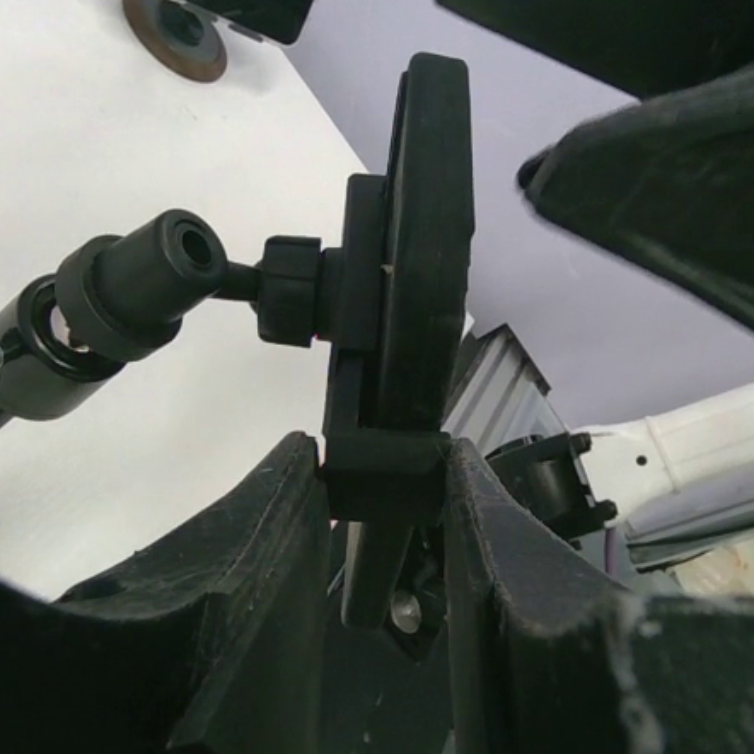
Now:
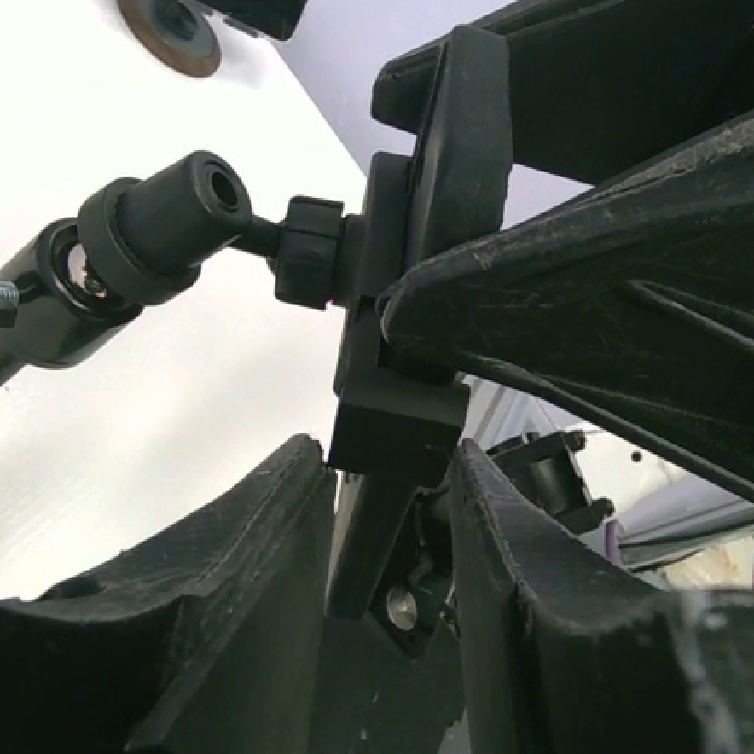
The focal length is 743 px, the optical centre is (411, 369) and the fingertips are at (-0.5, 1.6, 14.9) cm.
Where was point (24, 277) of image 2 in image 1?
[8, 335]
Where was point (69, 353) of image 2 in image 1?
[56, 406]
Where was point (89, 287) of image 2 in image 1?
[72, 342]
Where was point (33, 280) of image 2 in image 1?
[16, 339]
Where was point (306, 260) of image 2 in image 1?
[286, 303]
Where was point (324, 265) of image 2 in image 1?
[305, 307]
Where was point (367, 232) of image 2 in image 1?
[345, 269]
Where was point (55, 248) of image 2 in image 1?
[36, 305]
